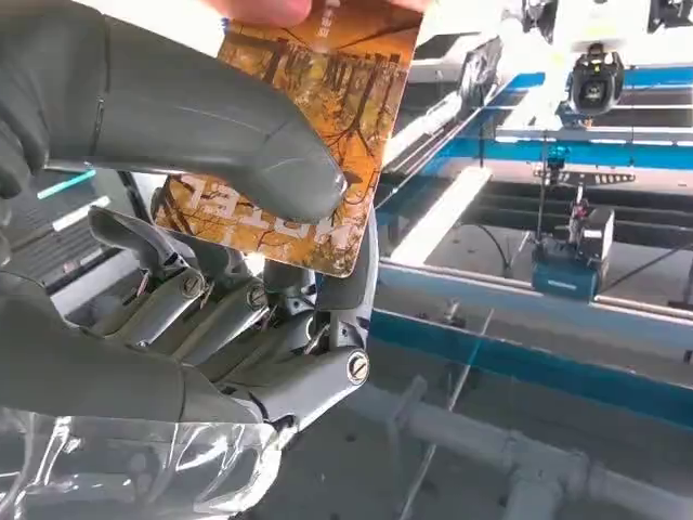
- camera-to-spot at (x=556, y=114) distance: 2.01 meters
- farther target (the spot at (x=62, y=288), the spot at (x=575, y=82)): the spot at (x=62, y=288)
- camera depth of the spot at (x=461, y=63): 5.02 meters
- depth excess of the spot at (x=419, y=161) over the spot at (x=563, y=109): 1.89 meters
